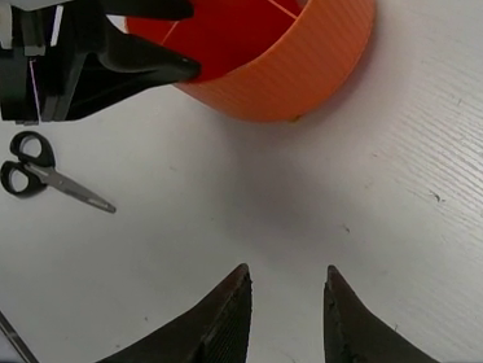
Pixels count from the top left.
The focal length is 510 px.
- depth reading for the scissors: 0.473 m
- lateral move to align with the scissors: 0.248 m to the left
